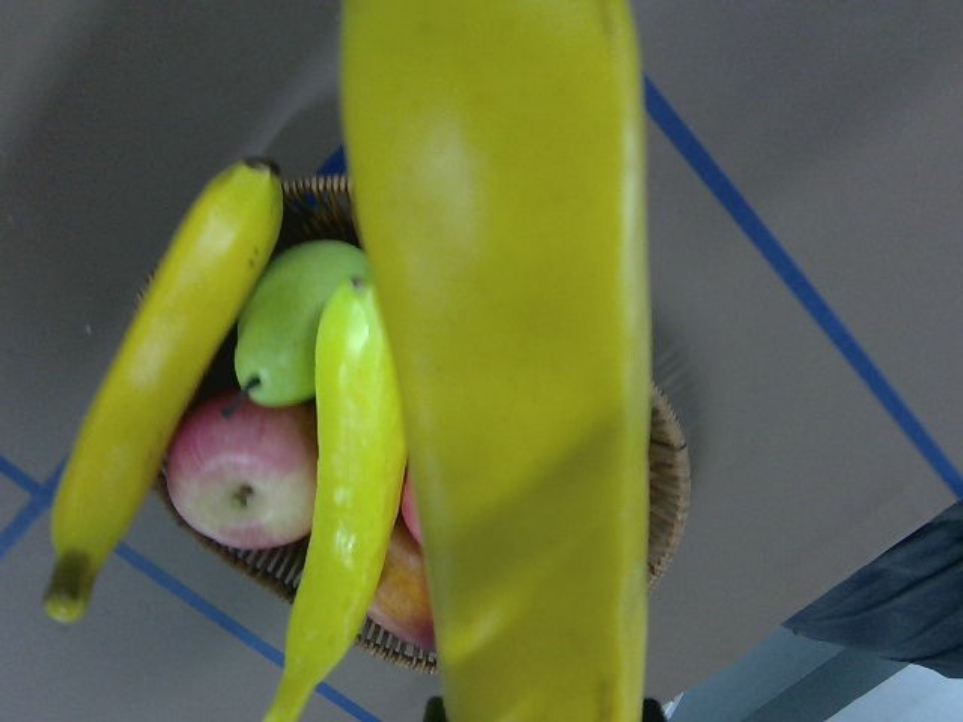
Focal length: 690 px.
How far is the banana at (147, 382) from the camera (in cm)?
29.2
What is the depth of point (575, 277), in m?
0.126
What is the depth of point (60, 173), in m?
0.346
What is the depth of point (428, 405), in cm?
13.1
